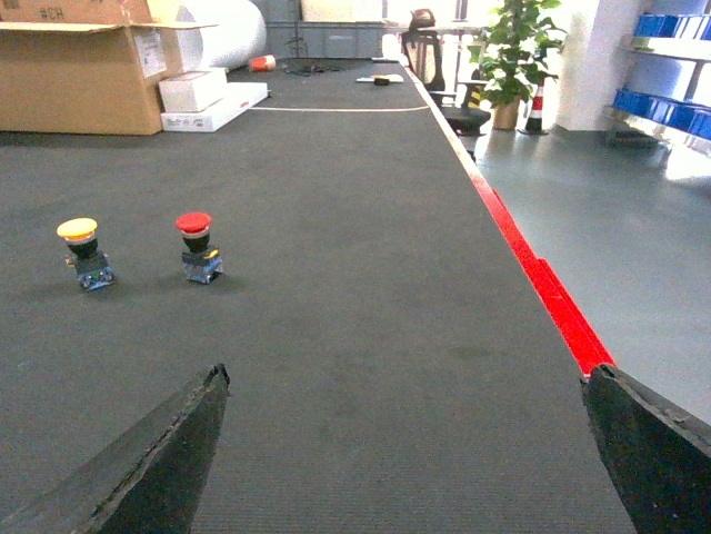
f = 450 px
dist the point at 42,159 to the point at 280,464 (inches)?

Best guess: 38.8 in.

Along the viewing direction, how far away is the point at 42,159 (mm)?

I'd estimate 971 mm.

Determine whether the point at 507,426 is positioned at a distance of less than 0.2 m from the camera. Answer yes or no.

No

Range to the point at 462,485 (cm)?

The camera is 32.0 cm from the point at 462,485.

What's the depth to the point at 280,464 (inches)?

About 13.1 in from the camera.

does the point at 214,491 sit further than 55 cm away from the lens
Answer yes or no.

No

